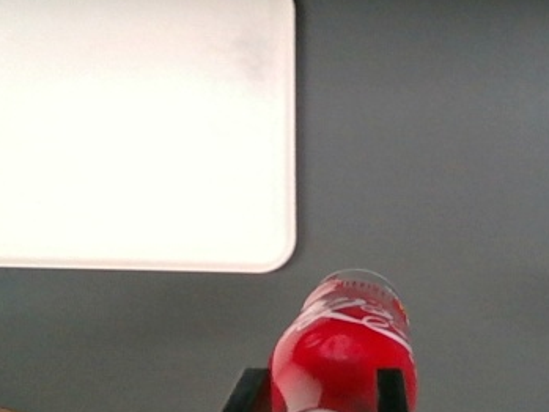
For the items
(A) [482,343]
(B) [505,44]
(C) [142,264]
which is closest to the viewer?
(B) [505,44]

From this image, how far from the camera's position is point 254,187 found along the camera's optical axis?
561 mm

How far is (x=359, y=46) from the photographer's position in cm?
52.6

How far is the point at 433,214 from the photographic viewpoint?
539 mm

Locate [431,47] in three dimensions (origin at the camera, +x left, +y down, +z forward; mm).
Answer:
(-138, -139, 516)

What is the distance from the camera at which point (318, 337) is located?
0.651ft

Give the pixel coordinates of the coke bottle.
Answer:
(340, 400)

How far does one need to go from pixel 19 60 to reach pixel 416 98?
361mm

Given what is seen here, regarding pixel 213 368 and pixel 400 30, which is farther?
pixel 213 368

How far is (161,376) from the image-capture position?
0.60m

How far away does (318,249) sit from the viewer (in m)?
0.56

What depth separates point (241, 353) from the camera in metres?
0.59

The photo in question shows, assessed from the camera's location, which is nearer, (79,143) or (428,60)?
(428,60)

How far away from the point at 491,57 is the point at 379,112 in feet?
0.36

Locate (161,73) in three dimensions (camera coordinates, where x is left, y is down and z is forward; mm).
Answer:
(100, -120, 559)

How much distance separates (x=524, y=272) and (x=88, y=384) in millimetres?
431

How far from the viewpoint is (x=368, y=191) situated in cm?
54.5

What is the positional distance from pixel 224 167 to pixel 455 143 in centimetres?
21.0
